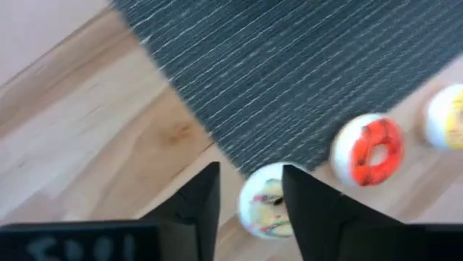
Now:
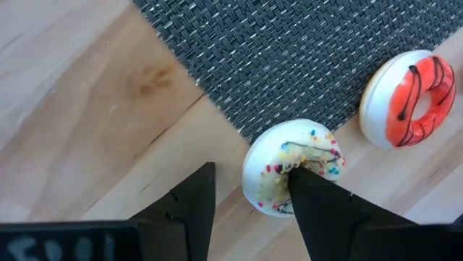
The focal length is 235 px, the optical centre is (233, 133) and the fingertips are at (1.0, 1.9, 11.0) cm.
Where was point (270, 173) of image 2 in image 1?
[258, 201]
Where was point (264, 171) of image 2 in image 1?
[253, 200]
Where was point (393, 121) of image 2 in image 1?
[356, 166]
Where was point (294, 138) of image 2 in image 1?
[277, 176]
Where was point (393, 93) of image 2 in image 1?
[353, 145]
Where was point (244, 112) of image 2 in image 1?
[241, 156]
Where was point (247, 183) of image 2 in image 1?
[241, 209]
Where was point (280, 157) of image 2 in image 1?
[265, 190]
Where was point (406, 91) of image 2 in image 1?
[363, 144]
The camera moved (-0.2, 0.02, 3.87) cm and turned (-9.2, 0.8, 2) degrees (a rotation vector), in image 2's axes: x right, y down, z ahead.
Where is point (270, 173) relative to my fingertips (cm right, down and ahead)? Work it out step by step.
Same point in image 1: (258, 201)
Lens distortion: small
With the camera's turn undone = (258, 201) rotated by (9.2, -0.8, -2) degrees = (256, 161)
Disparity in x = 256 - 270 = -14 px
Pixels from centre = 256 - 233 = 23 px
Depth = (focal length * move right - pixels from centre * move ahead) / disparity = (235 * (-0.2) - 23 * 3.87) / (-14) = (-47 - 89.01) / (-14) = -136.01 / (-14) = 9.7 cm
Right of the camera = (x - centre x) * depth / focal length = (270 - 233) * 9.7 / 235 = 1.5 cm
Down from the camera = (y - centre y) * depth / focal length = (173 - 133) * 9.7 / 235 = 1.7 cm
From the fingertips = (right, down, depth) - fingertips = (1.5, 1.7, 9.7) - (1.0, 1.9, 11.0) = (0.5, -0.2, -1.3) cm
Between the fingers? yes
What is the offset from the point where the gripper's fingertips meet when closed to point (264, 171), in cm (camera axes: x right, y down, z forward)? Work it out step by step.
Same point in image 1: (253, 200)
Lens distortion: small, but there's too little parallax to triangulate reliably
Depth: about 10.2 cm
Right of the camera = (x - centre x) * depth / focal length = (264 - 233) * 10.2 / 235 = 1.3 cm
Down from the camera = (y - centre y) * depth / focal length = (171 - 133) * 10.2 / 235 = 1.6 cm
From the fingertips = (right, down, depth) - fingertips = (1.3, 1.6, 10.2) - (1.0, 1.9, 11.0) = (0.3, -0.3, -0.8) cm
Between the fingers? yes
